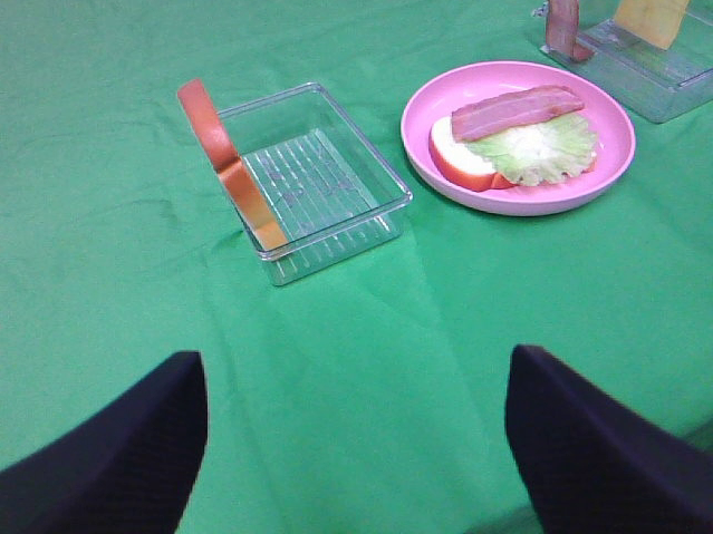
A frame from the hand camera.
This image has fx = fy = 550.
How far does the camera sit from the spot at pixel (159,446) in centimetres? A rough figure will do.
10
How far does the camera sit from the spot at pixel (122,302) in centimetres? A rough figure will do.
44
How far does the camera sit from the spot at pixel (189,295) in centimetres? A rough figure will do.
44
How far does the camera sit from the spot at pixel (636,307) in centimetres? A rough figure will do.
42
How far does the camera sit from the spot at pixel (93,210) in centimetres? A rough figure will do.
51
How far does the camera sit from the spot at pixel (691,367) in centimetres? A rough figure will do.
39
distance the spot at pixel (189,295) and the spot at pixel (93,210)
I need it in centimetres. A rough figure will do.
15
